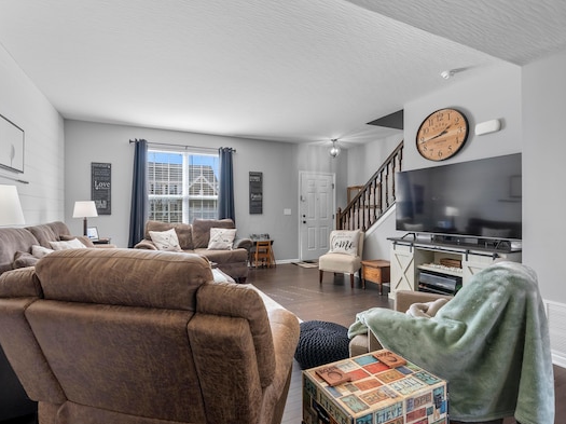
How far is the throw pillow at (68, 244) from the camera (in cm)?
315.6
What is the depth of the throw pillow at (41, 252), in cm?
246.1
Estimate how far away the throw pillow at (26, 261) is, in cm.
195.6
